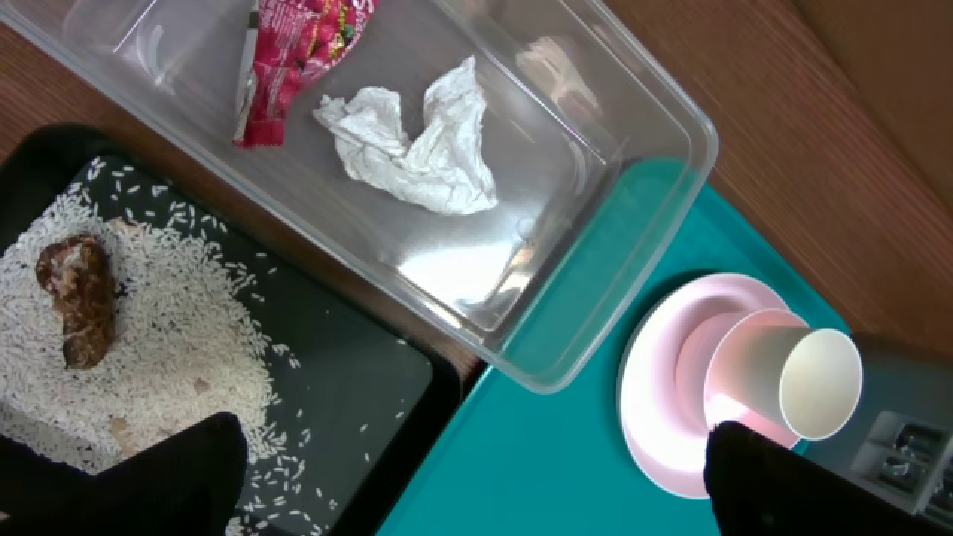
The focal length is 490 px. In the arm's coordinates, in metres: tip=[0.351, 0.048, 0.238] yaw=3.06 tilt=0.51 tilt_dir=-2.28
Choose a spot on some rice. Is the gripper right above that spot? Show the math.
Rice: pixel (189, 343)
Going straight down, the gripper lands at: (364, 300)
Error right in the image ≈ -0.104 m
Error up in the image ≈ -0.024 m
Image right, in the arm's axes = (cos(yaw), sin(yaw)) = (cos(3.06), sin(3.06)) = (-0.997, 0.082)
Image up, in the arm's axes = (-sin(yaw), cos(yaw)) = (-0.082, -0.997)
Move = error right × image right + error up × image up = -0.104 × (-0.997, 0.082) + (-0.024) × (-0.082, -0.997) = (0.106, 0.015) m
Goal = tip + move = (0.351, 0.048) + (0.106, 0.015) = (0.457, 0.063) m
Length of the move = √(0.106² + 0.015²) = 0.107 m
Lined up (within 0.02 m)? 0.107 ≥ 0.02, so no
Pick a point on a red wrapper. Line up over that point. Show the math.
Red wrapper: pixel (306, 32)
Going straight down, the gripper lands at: (364, 300)
Error right in the image ≈ -0.036 m
Error up in the image ≈ 0.160 m
Image right, in the arm's axes = (cos(yaw), sin(yaw)) = (cos(3.06), sin(3.06)) = (-0.997, 0.082)
Image up, in the arm's axes = (-sin(yaw), cos(yaw)) = (-0.082, -0.997)
Move = error right × image right + error up × image up = -0.036 × (-0.997, 0.082) + 0.160 × (-0.082, -0.997) = (0.023, -0.162) m
Goal = tip + move = (0.351, 0.048) + (0.023, -0.162) = (0.374, -0.114) m
Length of the move = √(0.023² + (-0.162)²) = 0.164 m
Lined up to begin with (within 0.02 m)? 0.164 ≥ 0.02, so no
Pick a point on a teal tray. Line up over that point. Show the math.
Teal tray: pixel (527, 471)
Going straight down, the gripper lands at: (364, 300)
Error right in the image ≈ 0.121 m
Error up in the image ≈ -0.134 m
Image right, in the arm's axes = (cos(yaw), sin(yaw)) = (cos(3.06), sin(3.06)) = (-0.997, 0.082)
Image up, in the arm's axes = (-sin(yaw), cos(yaw)) = (-0.082, -0.997)
Move = error right × image right + error up × image up = 0.121 × (-0.997, 0.082) + (-0.134) × (-0.082, -0.997) = (-0.110, 0.144) m
Goal = tip + move = (0.351, 0.048) + (-0.110, 0.144) = (0.241, 0.192) m
Length of the move = √((-0.110)² + 0.144²) = 0.181 m
Lined up to begin with (within 0.02 m)? 0.181 ≥ 0.02, so no
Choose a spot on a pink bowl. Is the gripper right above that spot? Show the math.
Pink bowl: pixel (709, 408)
Going straight down, the gripper lands at: (364, 300)
Error right in the image ≈ 0.248 m
Error up in the image ≈ -0.082 m
Image right, in the arm's axes = (cos(yaw), sin(yaw)) = (cos(3.06), sin(3.06)) = (-0.997, 0.082)
Image up, in the arm's axes = (-sin(yaw), cos(yaw)) = (-0.082, -0.997)
Move = error right × image right + error up × image up = 0.248 × (-0.997, 0.082) + (-0.082) × (-0.082, -0.997) = (-0.241, 0.102) m
Goal = tip + move = (0.351, 0.048) + (-0.241, 0.102) = (0.110, 0.150) m
Length of the move = √((-0.241)² + 0.102²) = 0.262 m
Lined up (within 0.02 m)? 0.262 ≥ 0.02, so no
